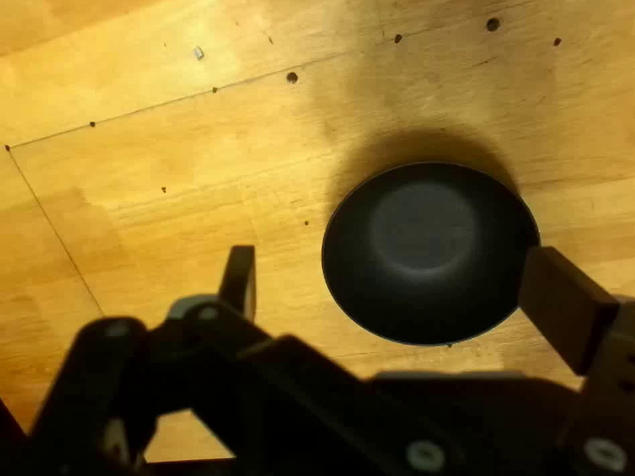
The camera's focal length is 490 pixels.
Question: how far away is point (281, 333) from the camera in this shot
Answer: 532 mm.

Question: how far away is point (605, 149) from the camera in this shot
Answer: 405 mm.

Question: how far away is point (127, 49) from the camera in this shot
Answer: 429 mm.

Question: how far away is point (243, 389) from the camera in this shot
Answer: 94 mm.

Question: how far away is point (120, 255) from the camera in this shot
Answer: 522 mm.

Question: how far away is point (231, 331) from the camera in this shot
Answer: 106 mm.

